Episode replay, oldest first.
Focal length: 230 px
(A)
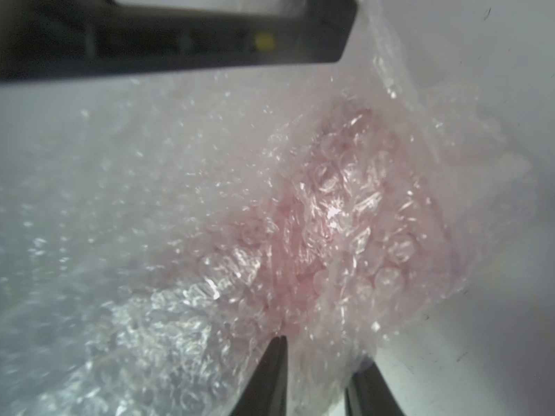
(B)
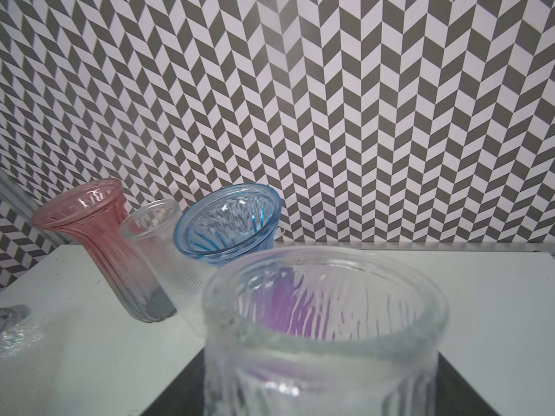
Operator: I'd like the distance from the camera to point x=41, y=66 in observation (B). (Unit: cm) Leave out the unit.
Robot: 43.5
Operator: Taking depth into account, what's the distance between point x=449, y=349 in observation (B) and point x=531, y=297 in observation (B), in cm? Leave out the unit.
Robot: 15.8
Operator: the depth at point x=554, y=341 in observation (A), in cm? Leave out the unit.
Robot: 12.1
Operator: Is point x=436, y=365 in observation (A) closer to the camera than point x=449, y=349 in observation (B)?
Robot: yes
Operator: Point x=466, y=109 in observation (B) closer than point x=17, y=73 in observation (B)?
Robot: yes
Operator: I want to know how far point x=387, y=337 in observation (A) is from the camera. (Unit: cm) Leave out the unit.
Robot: 13.9
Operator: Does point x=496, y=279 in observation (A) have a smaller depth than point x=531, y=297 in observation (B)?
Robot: yes
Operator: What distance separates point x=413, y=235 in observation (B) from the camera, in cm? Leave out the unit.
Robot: 44.3
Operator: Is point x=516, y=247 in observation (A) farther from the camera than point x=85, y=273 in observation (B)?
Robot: no
